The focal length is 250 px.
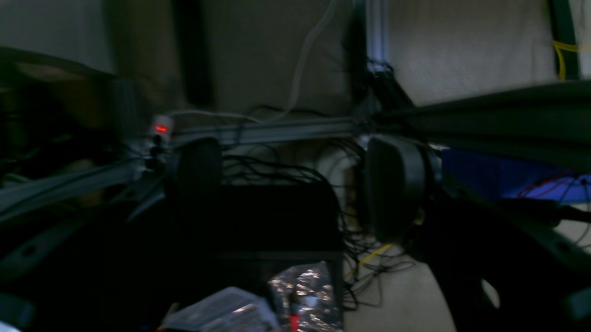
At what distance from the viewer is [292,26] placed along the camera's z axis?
659mm

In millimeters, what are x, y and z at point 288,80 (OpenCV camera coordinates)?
(-33, -241, 684)

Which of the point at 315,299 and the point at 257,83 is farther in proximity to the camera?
the point at 257,83

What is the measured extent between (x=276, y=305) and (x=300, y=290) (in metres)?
0.049

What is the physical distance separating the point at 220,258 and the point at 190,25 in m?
0.616

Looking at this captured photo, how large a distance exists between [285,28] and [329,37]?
0.118 meters

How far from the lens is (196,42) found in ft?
2.226

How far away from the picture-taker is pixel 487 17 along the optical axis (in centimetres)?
66.3

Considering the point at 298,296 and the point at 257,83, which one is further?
the point at 257,83

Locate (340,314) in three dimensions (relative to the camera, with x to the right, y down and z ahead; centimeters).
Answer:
(6.6, 24.3, 41.5)

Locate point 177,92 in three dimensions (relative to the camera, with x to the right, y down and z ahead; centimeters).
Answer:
(-34.7, -21.3, 70.3)

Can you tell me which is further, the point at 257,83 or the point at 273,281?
the point at 257,83

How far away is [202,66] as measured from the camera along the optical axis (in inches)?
27.09

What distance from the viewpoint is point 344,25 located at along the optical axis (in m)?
0.654

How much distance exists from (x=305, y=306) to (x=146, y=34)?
30.83 inches

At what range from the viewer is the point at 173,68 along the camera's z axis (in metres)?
0.693

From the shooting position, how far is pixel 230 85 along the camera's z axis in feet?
2.272

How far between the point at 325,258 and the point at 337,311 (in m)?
0.093

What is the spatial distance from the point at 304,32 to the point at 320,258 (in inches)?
22.29

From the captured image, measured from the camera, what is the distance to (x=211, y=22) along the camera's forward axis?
66.8cm

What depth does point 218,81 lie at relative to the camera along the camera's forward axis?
0.693 m
